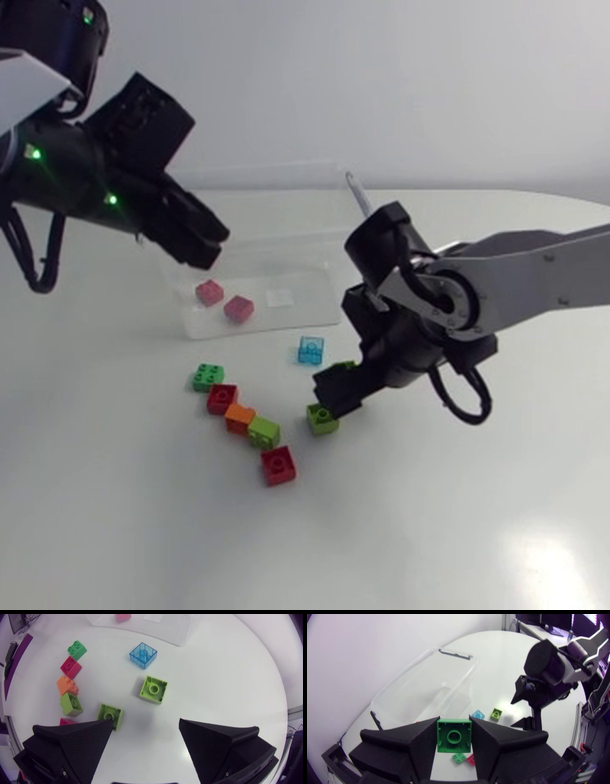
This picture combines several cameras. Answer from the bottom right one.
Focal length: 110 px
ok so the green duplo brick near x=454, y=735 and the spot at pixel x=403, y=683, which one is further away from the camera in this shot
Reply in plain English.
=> Of the two, the green duplo brick near x=454, y=735 and the spot at pixel x=403, y=683, the farther is the spot at pixel x=403, y=683.
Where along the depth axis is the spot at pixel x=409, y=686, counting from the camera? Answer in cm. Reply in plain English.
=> The distance from the camera to the spot at pixel x=409, y=686 is 31.9 cm.
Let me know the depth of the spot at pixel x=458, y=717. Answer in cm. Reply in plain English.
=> The distance from the camera to the spot at pixel x=458, y=717 is 35.6 cm.
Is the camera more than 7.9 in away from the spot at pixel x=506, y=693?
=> Yes.
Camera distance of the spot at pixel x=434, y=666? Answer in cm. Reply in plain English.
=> From the viewpoint of this photo, the spot at pixel x=434, y=666 is 37.6 cm away.
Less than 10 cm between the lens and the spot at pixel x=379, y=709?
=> No.
